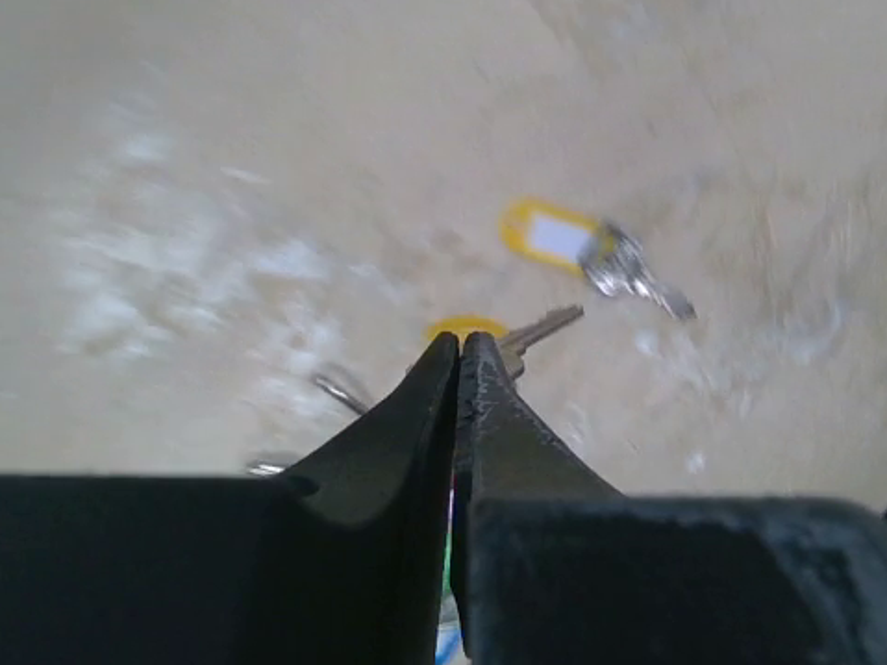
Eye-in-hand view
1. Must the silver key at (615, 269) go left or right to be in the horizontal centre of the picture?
left
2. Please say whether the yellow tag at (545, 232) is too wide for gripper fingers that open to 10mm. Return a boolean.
True
